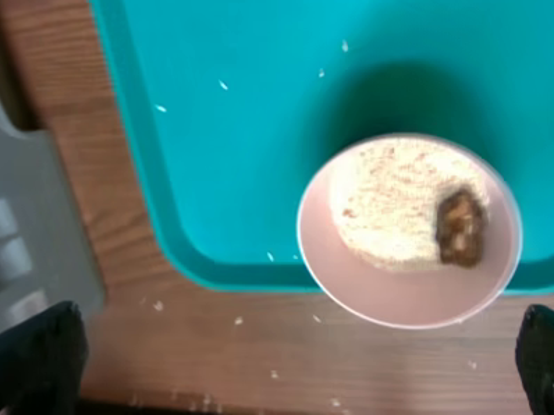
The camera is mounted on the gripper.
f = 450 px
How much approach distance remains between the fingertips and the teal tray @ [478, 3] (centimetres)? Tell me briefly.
Close to 19.2 cm.
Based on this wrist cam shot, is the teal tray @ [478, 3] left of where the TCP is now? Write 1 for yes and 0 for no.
0
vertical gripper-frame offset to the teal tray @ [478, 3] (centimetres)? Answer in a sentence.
Moving 4.8 cm up aligns it.
